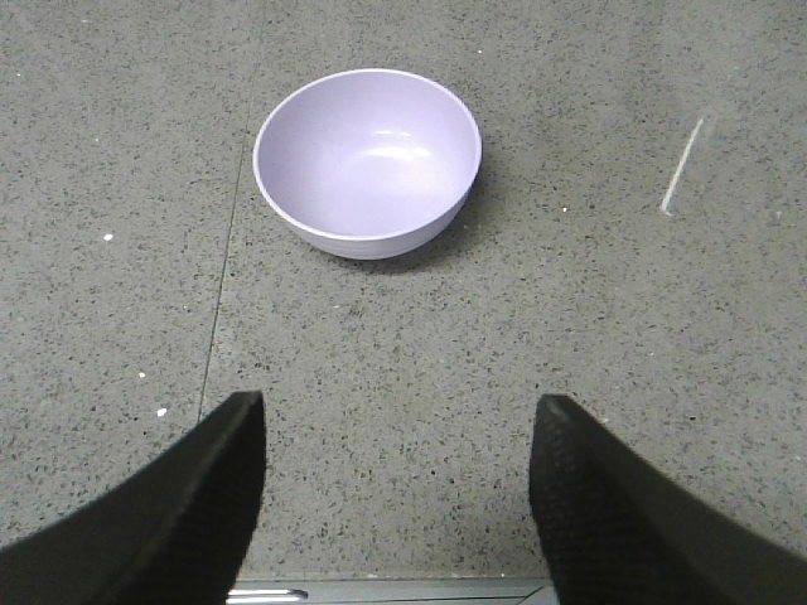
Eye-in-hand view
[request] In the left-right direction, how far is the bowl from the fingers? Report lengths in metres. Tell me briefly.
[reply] Should be 0.020 m to the left.
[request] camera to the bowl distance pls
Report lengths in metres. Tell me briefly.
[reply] Looks like 0.418 m.
